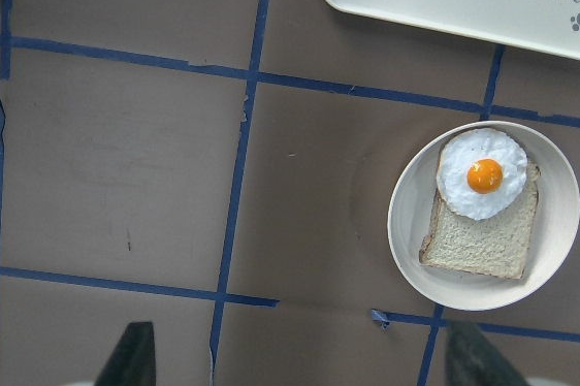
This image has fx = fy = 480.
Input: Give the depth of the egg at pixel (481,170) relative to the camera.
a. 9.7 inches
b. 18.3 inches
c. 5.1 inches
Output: b
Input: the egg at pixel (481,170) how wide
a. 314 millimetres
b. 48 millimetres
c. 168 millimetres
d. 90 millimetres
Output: d
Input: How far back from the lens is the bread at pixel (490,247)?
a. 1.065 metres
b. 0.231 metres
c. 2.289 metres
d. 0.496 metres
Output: d
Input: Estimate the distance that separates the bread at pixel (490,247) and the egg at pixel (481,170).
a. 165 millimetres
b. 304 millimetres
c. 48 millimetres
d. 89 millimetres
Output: d
